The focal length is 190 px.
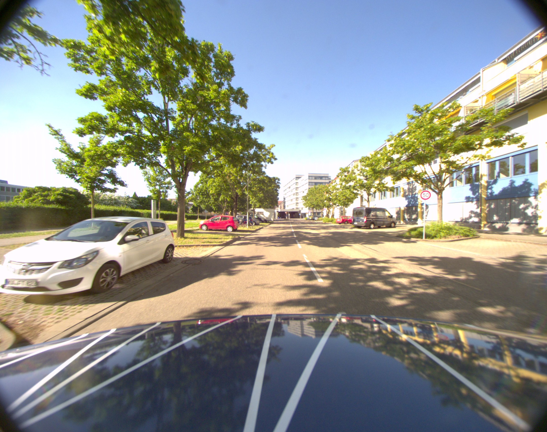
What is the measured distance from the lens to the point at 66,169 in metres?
12.1

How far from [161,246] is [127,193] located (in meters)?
61.5

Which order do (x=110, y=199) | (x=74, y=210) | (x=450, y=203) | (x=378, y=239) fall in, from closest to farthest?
(x=378, y=239)
(x=74, y=210)
(x=450, y=203)
(x=110, y=199)

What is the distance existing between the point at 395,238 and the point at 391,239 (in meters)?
0.85

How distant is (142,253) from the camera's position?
4.94m

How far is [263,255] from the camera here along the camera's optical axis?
26.5 feet

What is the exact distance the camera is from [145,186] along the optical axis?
2287 centimetres

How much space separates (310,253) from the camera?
8.19 m

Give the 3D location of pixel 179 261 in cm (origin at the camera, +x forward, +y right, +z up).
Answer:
(705, -350, -158)

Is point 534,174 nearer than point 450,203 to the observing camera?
Yes

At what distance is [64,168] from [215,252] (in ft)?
40.4

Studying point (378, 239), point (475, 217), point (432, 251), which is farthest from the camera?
point (475, 217)

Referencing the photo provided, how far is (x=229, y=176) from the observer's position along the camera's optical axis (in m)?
20.1

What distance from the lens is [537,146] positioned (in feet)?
43.2

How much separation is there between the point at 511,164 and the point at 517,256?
12.7 metres

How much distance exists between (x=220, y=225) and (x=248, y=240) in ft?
16.7

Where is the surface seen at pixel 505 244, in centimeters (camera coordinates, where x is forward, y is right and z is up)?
(1010, 1217, -140)

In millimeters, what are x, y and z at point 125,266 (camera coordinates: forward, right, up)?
(4408, -3416, -1114)

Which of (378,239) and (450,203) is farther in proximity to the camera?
(450,203)

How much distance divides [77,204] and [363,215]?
27177 mm

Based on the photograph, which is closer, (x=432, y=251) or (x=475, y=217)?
(x=432, y=251)

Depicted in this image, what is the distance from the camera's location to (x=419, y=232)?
503 inches

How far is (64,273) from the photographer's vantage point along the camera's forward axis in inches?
130
